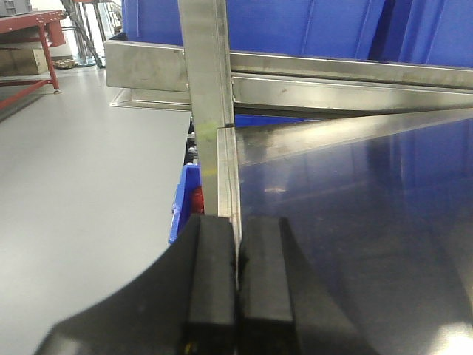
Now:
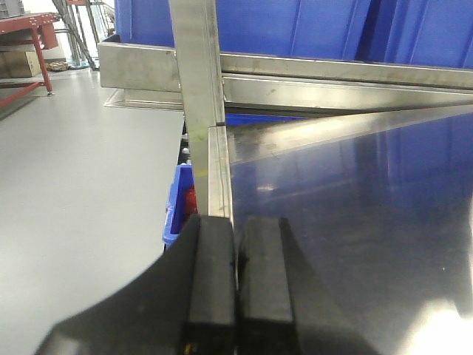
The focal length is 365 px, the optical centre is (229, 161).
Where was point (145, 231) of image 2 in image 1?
[150, 231]
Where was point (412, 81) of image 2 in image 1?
[428, 82]
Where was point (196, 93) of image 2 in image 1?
[205, 93]
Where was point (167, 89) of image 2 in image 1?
[174, 88]
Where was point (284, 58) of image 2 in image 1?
[296, 57]
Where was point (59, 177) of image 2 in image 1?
[65, 176]
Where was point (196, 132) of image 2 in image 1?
[203, 133]
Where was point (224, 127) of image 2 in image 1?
[233, 129]
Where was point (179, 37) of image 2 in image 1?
[188, 35]
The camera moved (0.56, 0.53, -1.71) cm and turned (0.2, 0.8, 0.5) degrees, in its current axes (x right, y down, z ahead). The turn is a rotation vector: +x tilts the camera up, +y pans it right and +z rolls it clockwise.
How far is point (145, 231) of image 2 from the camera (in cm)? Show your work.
In image 1: (150, 231)
Lens distortion: small
Without the rotation = (150, 231) rotated by (-0.2, -0.8, -0.5) degrees = (145, 233)
Shift in y = 233 − 231 = 2 px, too small to triangulate
Depth ≈ 149.4 cm
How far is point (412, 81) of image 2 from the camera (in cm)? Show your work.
In image 1: (428, 82)
Lens distortion: small
Without the rotation = (428, 82) rotated by (-0.2, -0.8, -0.5) degrees = (421, 82)
Shift in x = 421 − 412 = 9 px, too small to triangulate
Depth ≈ 61.7 cm
